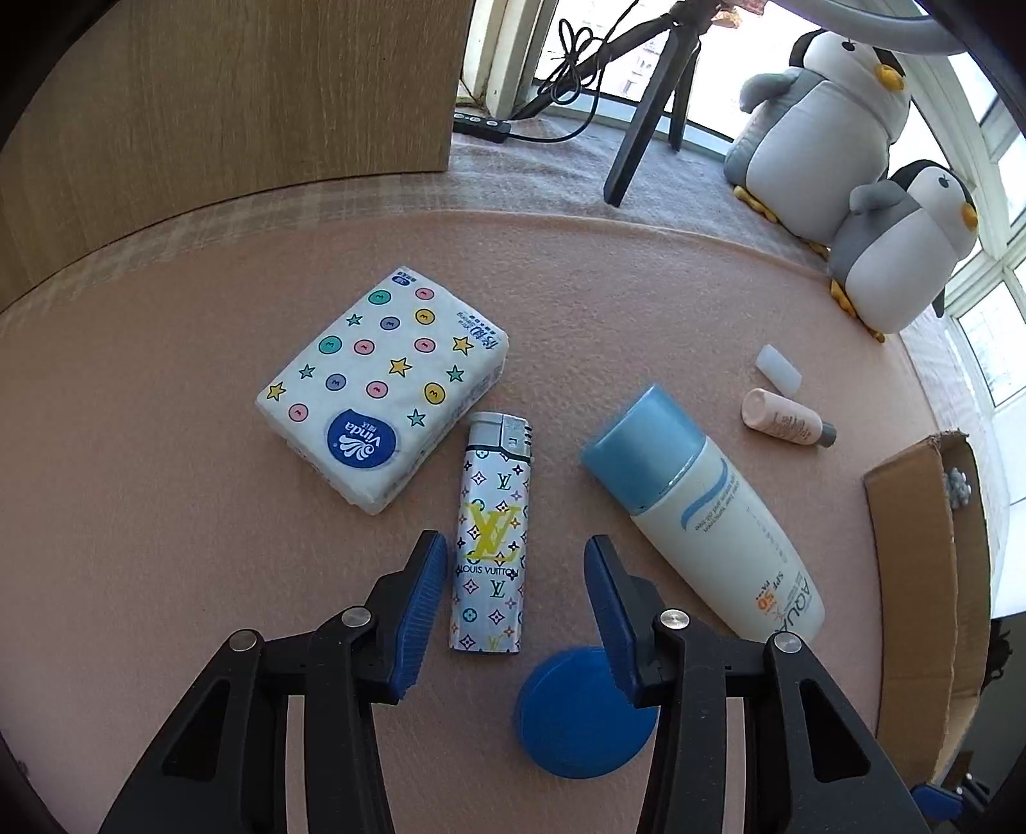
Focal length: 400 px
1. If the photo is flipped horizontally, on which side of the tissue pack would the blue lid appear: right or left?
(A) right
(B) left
(B)
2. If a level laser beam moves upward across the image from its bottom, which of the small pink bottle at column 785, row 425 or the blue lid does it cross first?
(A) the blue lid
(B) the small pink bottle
(A)
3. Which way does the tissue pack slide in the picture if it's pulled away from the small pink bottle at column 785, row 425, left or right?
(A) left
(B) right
(A)
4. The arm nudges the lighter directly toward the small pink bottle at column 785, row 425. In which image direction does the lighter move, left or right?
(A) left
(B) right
(B)
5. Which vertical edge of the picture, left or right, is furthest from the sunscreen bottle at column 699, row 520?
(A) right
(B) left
(B)
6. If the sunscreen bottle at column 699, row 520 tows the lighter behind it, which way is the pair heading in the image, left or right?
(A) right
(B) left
(A)
